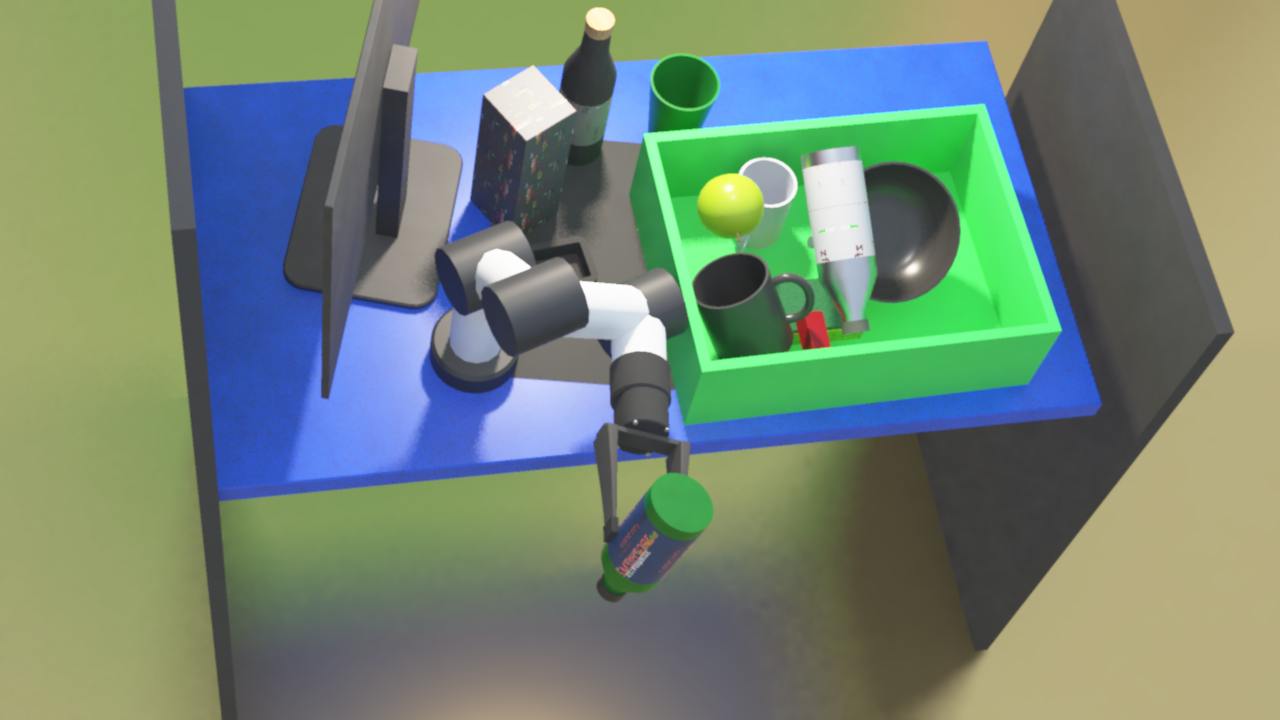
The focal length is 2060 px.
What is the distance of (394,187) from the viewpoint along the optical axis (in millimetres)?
2197

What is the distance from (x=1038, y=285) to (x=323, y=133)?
81.6 cm

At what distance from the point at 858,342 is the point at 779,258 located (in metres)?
0.135

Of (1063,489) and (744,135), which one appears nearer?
(744,135)

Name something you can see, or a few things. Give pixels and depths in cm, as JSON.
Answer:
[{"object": "cup", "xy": [681, 93], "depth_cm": 239.1}]

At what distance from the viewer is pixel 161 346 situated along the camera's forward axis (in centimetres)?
303.8

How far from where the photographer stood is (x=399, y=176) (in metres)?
2.178

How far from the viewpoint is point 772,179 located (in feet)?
7.653

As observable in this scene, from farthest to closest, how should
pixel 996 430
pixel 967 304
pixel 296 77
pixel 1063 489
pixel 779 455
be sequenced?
pixel 296 77 → pixel 779 455 → pixel 996 430 → pixel 1063 489 → pixel 967 304

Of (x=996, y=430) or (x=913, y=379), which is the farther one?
(x=996, y=430)

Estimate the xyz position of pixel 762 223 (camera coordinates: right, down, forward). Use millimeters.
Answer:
(137, -152, 2302)

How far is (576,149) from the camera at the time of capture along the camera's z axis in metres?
2.346

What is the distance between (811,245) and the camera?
2296 mm

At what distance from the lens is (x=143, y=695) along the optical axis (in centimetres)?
277.8

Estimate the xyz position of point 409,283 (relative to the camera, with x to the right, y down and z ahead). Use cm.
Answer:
(-25.2, -8.4, 225.6)

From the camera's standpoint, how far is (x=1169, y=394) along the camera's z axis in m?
2.308

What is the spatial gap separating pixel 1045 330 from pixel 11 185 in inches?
66.39

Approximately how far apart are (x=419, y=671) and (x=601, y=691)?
254mm
